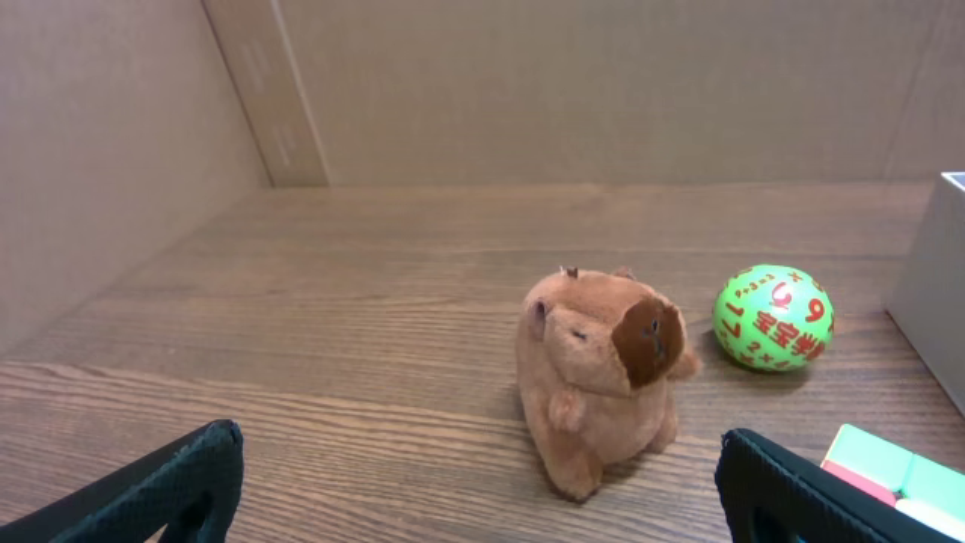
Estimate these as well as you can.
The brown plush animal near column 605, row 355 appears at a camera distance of 21 cm.
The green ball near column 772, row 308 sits 28 cm from the camera.
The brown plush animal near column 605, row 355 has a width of 9 cm.
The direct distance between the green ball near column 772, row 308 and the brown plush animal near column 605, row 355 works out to 13 cm.
